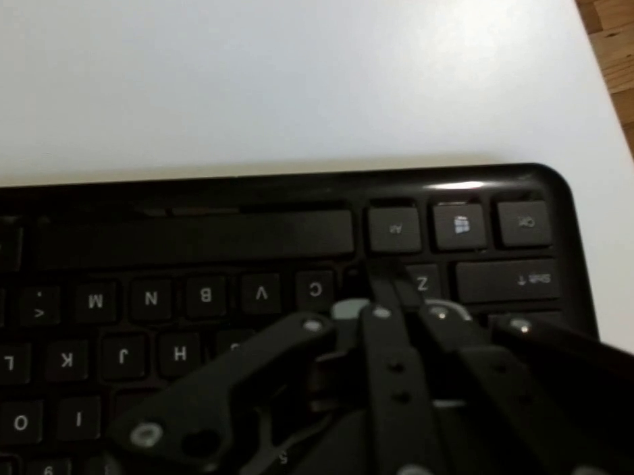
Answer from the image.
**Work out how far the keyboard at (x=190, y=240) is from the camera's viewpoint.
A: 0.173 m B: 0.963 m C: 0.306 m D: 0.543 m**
A

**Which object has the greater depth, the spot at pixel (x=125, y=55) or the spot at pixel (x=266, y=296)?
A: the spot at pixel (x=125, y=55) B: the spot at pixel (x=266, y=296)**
A

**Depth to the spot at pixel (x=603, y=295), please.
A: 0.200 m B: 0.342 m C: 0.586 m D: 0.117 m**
A

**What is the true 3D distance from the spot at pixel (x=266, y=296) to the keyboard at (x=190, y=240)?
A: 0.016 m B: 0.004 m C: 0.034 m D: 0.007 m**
C

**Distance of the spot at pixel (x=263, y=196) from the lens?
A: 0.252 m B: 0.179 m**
B

